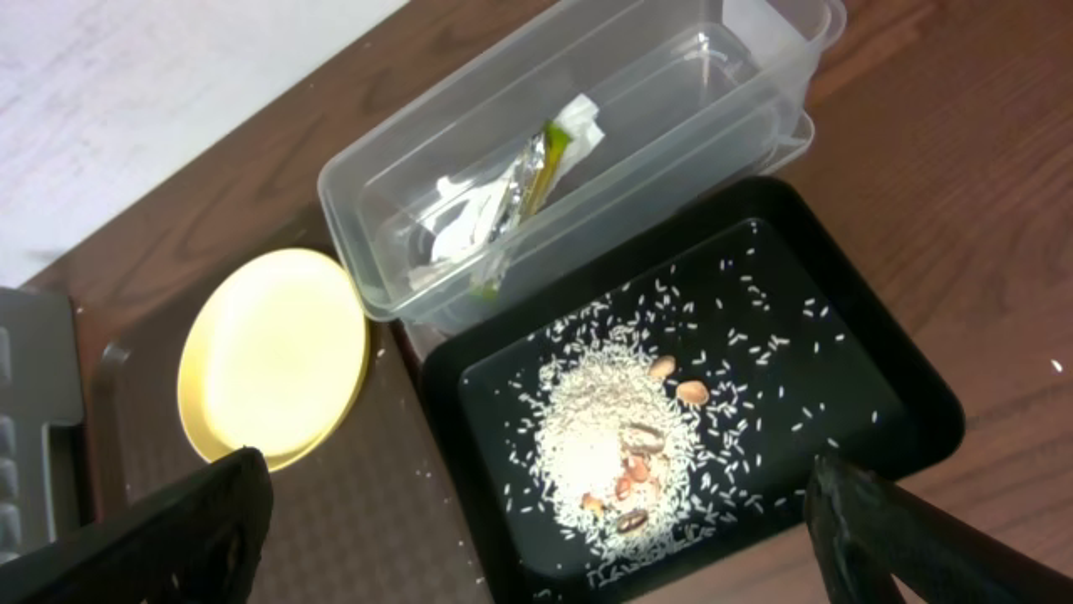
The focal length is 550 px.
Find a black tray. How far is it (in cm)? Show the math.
Position in the image: (865, 374)
Edge pixels: (458, 492), (879, 304)
Size in pixels = √((879 - 458)² + (492 - 304)²) = 461 px
True size ≈ 27.9 cm
Distance from the camera = focal length × true size / size in pixels = 550 × 27.9 / 461 = 33.3 cm
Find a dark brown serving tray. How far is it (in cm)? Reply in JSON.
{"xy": [366, 544], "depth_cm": 38.3}
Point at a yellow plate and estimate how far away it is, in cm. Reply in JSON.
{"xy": [277, 341], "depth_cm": 45.9}
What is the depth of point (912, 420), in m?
0.300
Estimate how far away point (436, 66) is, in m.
0.509
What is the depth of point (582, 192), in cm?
29.6
